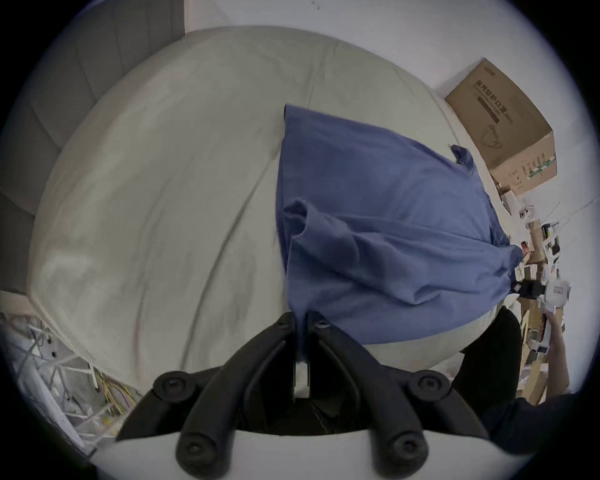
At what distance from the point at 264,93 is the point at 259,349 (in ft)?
1.015

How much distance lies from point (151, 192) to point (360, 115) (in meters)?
0.322

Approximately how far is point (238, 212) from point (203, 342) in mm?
119

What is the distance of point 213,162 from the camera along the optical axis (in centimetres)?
16.1

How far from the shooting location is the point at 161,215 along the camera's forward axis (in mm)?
134

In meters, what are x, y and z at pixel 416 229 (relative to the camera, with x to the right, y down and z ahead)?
(0.130, -0.013, 0.172)

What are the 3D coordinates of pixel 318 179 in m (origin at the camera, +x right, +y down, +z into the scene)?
(0.019, -0.064, 0.176)

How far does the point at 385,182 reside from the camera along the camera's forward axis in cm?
18.7

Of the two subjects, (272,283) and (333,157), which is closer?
(272,283)

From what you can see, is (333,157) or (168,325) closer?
(168,325)

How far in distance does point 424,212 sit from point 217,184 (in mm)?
237

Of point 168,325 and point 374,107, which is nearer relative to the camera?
point 168,325

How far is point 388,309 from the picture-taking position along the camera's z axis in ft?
0.498

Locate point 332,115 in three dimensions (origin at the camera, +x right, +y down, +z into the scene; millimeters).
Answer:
(44, -175, 207)

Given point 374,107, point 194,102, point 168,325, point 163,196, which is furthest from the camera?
point 374,107

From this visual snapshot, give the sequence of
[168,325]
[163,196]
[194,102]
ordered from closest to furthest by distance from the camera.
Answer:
[168,325] < [163,196] < [194,102]

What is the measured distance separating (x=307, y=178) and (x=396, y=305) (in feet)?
0.515

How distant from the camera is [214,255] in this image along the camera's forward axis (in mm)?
139

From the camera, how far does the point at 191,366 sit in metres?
0.113

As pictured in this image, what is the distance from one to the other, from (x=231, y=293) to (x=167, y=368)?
3.95 inches

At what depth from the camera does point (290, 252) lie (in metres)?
0.152

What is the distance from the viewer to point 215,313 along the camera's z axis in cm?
12.8

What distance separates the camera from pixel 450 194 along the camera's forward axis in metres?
0.206
